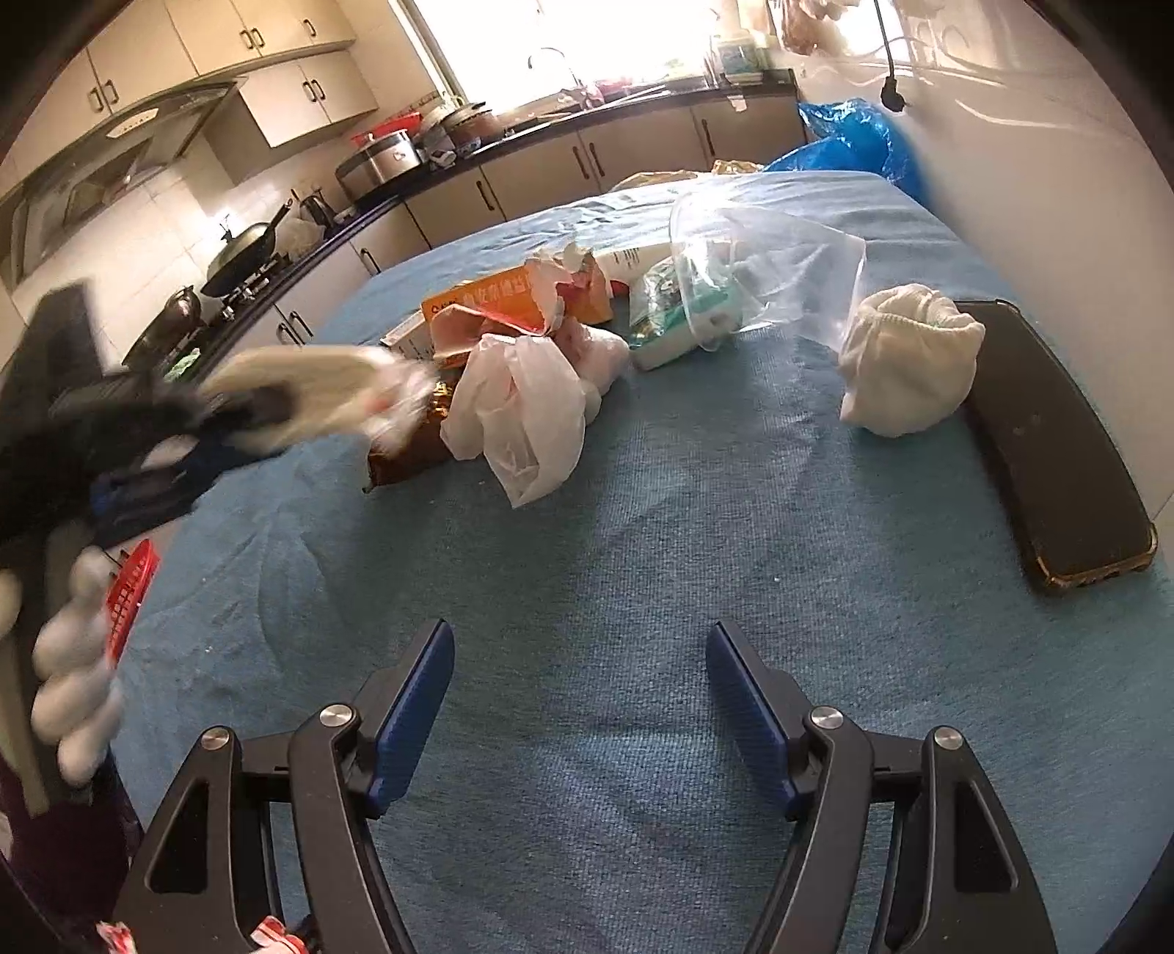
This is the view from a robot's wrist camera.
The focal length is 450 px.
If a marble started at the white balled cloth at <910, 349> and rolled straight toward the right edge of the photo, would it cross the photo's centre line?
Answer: No.
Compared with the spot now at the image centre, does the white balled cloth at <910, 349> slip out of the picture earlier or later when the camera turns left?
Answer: Earlier.
